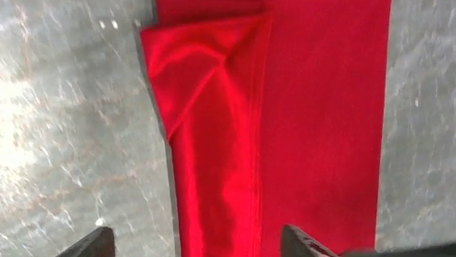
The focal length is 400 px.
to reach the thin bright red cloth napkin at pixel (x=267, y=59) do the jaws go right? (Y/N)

Y

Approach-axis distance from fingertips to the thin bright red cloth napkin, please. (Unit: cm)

15.7 cm

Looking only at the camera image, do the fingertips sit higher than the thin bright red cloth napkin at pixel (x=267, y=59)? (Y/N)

N

